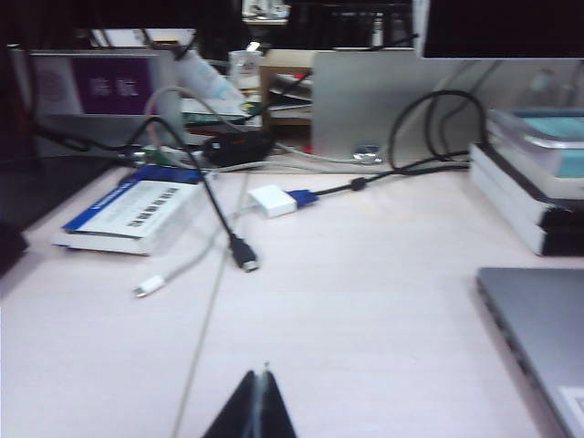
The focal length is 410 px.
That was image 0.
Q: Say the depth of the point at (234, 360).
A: 0.303 meters
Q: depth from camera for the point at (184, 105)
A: 0.681 meters
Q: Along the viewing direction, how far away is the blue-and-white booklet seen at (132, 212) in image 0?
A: 0.461 meters
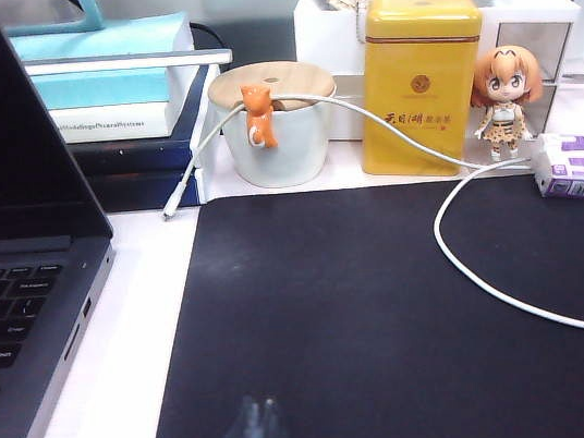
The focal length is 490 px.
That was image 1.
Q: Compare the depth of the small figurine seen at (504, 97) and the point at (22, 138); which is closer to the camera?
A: The point at (22, 138)
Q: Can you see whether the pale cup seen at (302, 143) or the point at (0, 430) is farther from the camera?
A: The pale cup seen at (302, 143)
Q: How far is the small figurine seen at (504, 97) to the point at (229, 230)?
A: 0.244 meters
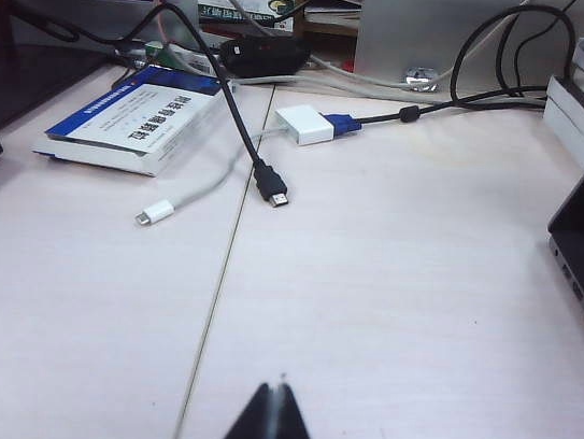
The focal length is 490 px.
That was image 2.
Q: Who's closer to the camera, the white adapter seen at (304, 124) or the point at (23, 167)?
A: The point at (23, 167)
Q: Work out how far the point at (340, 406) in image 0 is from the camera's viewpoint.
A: 0.269 meters
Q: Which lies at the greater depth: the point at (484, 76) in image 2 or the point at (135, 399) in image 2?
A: The point at (484, 76) in image 2
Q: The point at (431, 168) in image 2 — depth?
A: 0.454 meters
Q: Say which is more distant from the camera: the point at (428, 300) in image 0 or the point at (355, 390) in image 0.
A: The point at (428, 300) in image 0
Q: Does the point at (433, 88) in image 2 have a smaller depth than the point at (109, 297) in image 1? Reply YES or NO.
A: NO
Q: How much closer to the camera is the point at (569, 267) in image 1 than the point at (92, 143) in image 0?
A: 0.323 meters
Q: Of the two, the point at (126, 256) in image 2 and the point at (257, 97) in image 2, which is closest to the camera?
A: The point at (126, 256) in image 2
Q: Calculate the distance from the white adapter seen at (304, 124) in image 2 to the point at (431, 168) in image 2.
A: 0.131 meters
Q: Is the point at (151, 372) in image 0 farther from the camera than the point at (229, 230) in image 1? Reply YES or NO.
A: NO
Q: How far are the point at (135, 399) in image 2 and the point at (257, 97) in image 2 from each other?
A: 0.397 meters
